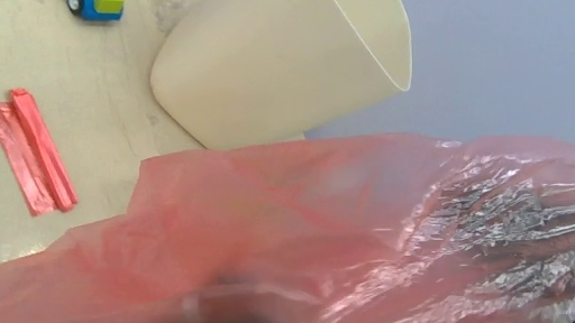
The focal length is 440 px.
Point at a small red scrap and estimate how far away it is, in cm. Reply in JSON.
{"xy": [16, 122], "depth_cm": 41.8}
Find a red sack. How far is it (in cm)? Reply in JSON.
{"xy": [498, 234], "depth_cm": 11.5}
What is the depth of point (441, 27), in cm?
67.1
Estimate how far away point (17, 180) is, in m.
0.403
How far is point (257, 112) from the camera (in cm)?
52.0
